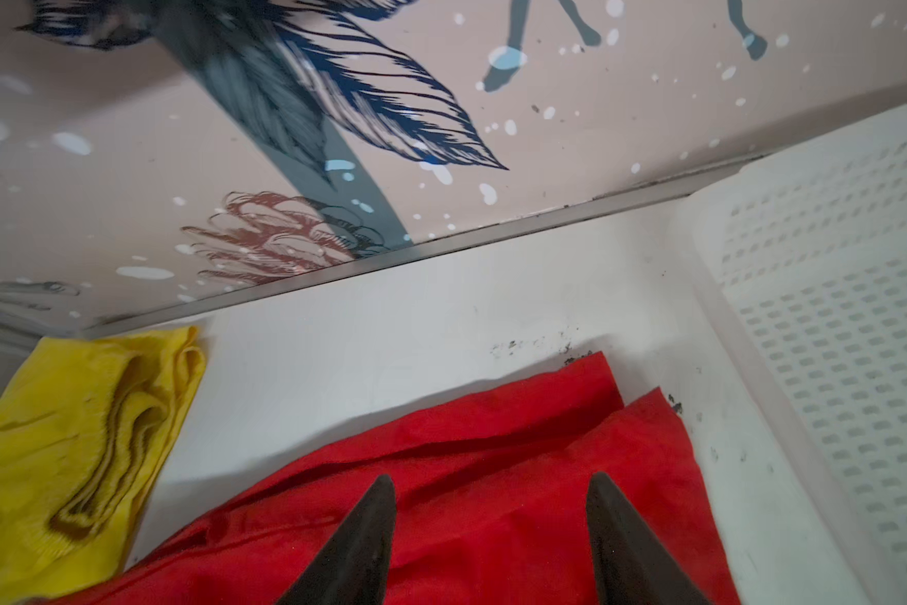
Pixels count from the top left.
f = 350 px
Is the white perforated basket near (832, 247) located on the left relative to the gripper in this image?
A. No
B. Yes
A. No
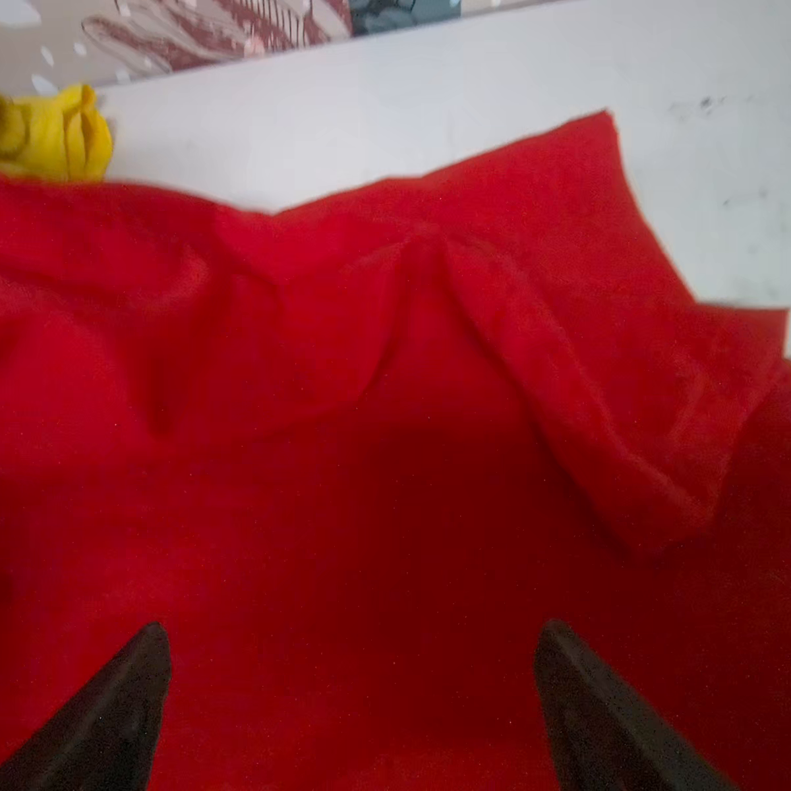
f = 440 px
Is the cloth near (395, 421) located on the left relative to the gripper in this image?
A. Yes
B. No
B. No
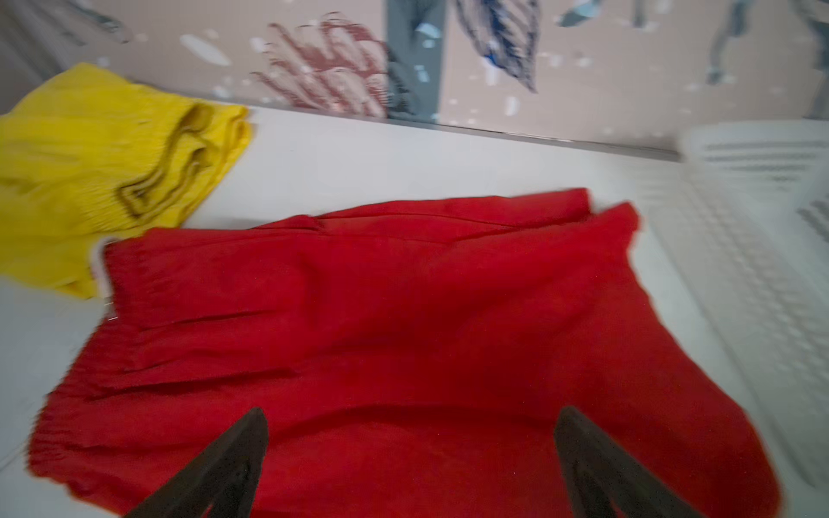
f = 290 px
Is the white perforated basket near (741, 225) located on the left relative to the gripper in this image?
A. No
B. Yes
A. No
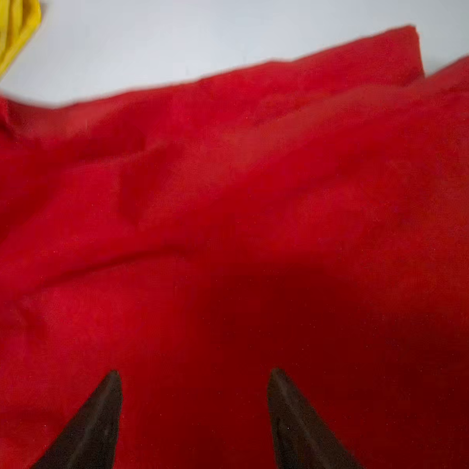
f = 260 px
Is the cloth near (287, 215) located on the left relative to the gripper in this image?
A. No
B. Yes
A. No
